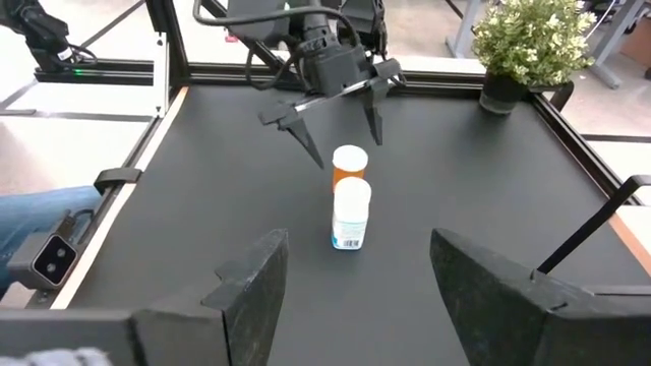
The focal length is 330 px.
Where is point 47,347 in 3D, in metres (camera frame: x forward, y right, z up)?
(0.033, -0.029, -0.017)

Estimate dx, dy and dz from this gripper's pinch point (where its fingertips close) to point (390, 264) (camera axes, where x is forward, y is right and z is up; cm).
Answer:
(28.8, 6.5, -7.8)

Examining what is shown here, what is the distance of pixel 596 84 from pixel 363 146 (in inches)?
119.87

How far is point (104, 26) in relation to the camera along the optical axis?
2.94m

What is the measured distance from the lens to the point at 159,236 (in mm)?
409

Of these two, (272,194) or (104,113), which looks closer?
(272,194)

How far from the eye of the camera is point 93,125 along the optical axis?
6.487 feet

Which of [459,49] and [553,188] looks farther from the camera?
[459,49]

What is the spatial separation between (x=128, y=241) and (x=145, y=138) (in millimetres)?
211

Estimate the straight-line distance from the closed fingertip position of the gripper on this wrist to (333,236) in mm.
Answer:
296

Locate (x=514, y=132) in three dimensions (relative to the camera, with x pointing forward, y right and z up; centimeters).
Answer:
(60.3, 34.5, 9.6)

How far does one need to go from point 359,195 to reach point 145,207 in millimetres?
291

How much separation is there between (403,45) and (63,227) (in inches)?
120.98

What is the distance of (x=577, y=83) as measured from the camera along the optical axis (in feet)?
8.55

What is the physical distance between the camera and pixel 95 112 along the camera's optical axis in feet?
6.82

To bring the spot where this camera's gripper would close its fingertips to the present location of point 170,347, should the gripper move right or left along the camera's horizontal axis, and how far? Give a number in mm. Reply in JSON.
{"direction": "left", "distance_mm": 30}

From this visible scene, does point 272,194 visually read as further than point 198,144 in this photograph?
No

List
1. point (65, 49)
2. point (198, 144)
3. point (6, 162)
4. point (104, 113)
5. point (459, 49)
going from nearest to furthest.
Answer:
1. point (198, 144)
2. point (65, 49)
3. point (6, 162)
4. point (104, 113)
5. point (459, 49)

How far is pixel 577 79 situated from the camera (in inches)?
104.93

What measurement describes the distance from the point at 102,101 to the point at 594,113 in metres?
3.39

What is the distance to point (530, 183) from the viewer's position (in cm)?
50.8

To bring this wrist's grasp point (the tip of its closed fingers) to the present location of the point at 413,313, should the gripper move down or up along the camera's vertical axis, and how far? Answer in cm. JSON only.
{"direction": "down", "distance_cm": 12.2}

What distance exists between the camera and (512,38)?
0.52 metres

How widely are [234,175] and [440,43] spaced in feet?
10.17

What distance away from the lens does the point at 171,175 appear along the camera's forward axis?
48.5cm

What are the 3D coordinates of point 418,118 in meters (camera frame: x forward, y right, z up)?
(0.620, 0.172, 0.125)

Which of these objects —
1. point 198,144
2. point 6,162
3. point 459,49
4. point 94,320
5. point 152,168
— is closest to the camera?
point 94,320
